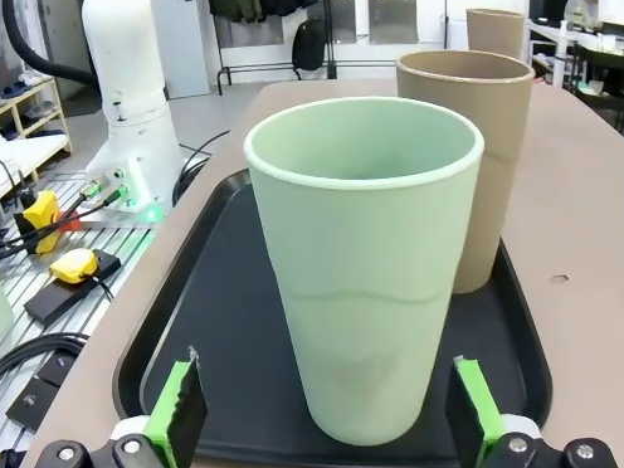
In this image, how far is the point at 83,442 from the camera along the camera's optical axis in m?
0.231

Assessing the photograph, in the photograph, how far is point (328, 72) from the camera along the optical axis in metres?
3.850

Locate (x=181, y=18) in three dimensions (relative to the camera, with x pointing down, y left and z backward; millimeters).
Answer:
(-1878, 1132, -3553)

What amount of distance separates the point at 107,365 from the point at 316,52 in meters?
3.680

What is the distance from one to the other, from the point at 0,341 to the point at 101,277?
17.4cm

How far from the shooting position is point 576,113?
25.23 inches

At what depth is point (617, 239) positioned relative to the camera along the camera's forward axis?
356 mm

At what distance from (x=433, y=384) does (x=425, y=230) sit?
0.485 feet

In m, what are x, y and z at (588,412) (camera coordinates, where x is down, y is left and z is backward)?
(0.105, -0.164, -0.221)

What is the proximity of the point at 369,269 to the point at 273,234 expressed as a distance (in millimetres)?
36

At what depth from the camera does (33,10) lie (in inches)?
136.34

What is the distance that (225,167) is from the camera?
531 millimetres

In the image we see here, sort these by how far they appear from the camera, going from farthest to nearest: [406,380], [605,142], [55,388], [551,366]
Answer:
1. [605,142]
2. [55,388]
3. [551,366]
4. [406,380]

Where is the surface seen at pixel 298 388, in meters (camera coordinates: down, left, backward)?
(0.091, 0.008, -0.260)

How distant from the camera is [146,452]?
91mm

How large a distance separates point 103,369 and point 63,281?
0.367 meters

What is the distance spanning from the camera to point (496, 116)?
231 millimetres

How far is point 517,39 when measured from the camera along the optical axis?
53.8 centimetres

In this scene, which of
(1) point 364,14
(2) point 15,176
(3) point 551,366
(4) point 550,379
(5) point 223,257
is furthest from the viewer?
(1) point 364,14

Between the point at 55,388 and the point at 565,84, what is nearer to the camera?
the point at 55,388

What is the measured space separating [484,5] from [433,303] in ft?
14.018

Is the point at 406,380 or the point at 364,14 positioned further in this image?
the point at 364,14

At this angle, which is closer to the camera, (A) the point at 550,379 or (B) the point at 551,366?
(A) the point at 550,379
